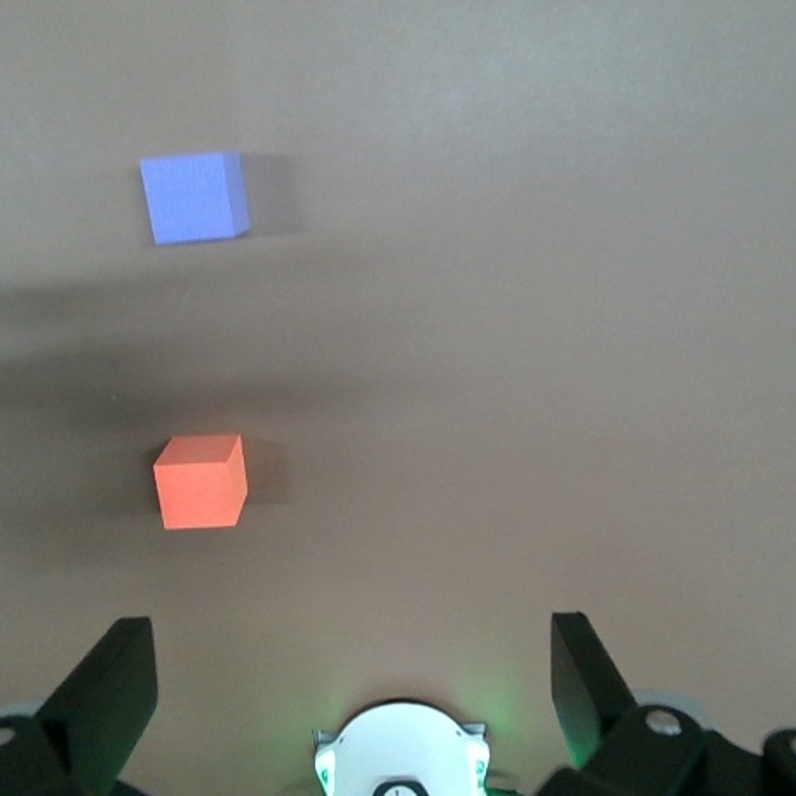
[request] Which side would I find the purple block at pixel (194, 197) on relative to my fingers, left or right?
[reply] left
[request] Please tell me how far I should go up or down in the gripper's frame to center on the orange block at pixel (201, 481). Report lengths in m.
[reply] down by 0.069 meters
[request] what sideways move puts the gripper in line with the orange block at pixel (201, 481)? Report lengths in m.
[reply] left by 0.148 meters
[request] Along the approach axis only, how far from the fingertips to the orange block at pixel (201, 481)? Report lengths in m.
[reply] 0.390 meters
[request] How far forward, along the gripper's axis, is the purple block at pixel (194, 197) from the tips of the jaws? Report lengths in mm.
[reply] 339 millimeters
